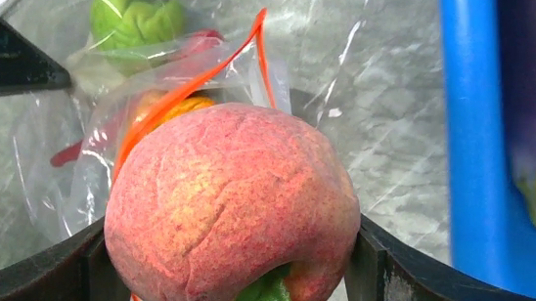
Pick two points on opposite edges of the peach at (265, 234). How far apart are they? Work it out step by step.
Real size ≈ 6.6 cm
Opposite edges: (127, 159), (341, 276)
Size in pixels = sqrt((341 - 127)^2 + (276 - 159)^2) = 244 px
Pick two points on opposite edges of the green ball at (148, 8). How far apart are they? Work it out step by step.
Real size ≈ 6.3 cm
Opposite edges: (90, 19), (180, 3)
Size in pixels = sqrt((180 - 90)^2 + (19 - 3)^2) = 91 px
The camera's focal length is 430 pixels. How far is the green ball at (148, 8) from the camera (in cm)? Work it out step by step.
Distance from the camera = focal length * real size / size in pixels = 430 * 6.3 / 91 = 29.8 cm
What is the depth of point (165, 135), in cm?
10.9
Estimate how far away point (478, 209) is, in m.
0.148
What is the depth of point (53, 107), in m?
0.377
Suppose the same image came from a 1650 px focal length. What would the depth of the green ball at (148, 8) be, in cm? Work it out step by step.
Distance from the camera = focal length * real size / size in pixels = 1650 * 6.3 / 91 = 114.2 cm
